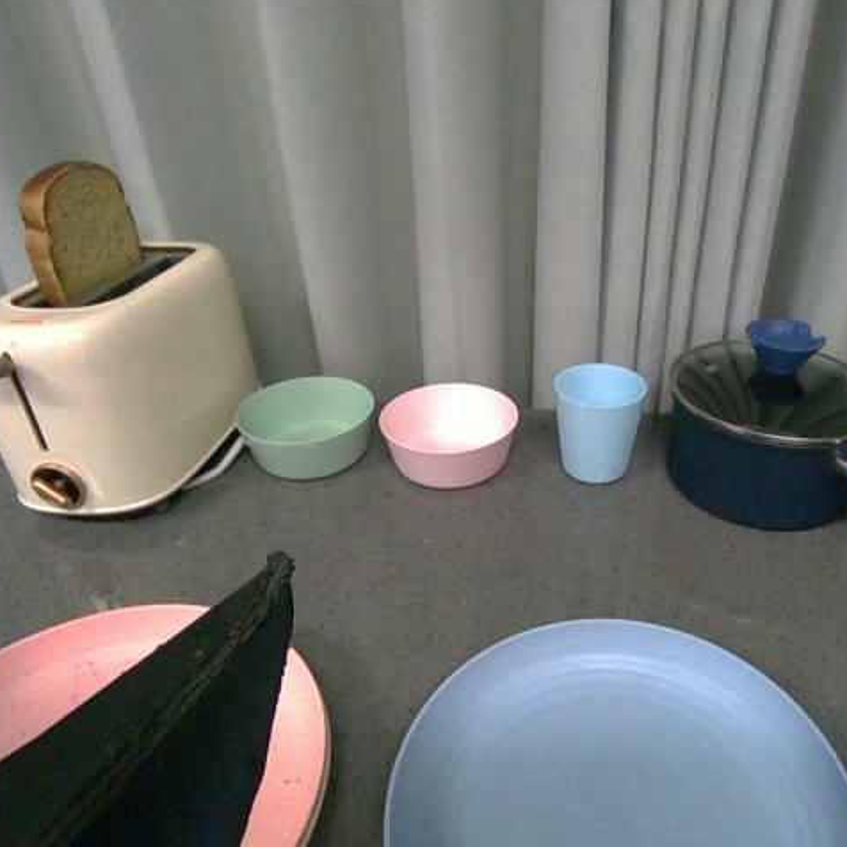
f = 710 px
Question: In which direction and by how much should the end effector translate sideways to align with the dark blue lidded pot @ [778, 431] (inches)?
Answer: Roughly 6.7 inches right.

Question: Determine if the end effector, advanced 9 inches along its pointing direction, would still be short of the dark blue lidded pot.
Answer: Yes.

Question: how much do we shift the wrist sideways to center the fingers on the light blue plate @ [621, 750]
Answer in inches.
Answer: 1.7 inches right or so.

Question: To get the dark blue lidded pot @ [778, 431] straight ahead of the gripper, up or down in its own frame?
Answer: In the gripper frame, the vertical direction toward the dark blue lidded pot @ [778, 431] is down.

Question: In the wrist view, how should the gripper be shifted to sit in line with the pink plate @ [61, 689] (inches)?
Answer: 10.5 inches left and 9.9 inches down to line up with the pink plate @ [61, 689].

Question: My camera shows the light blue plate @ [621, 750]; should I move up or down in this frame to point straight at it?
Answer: Move the hand down.

